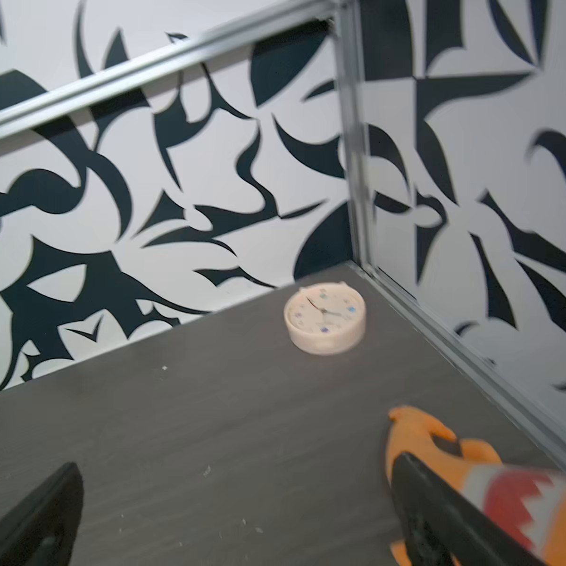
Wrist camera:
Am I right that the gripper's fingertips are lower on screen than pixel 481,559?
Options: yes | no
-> no
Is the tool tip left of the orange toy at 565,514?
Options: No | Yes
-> Yes
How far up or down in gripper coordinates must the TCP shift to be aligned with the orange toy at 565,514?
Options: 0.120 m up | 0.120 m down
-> 0.120 m down
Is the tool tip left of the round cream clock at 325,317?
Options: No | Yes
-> Yes
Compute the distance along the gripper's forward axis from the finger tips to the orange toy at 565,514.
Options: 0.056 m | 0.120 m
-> 0.056 m
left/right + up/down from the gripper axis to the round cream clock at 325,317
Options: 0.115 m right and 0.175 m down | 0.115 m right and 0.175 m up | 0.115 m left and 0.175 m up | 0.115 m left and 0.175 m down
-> 0.115 m right and 0.175 m down
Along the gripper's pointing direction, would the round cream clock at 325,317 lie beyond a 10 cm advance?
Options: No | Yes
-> Yes
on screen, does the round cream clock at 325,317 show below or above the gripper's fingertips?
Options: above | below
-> above
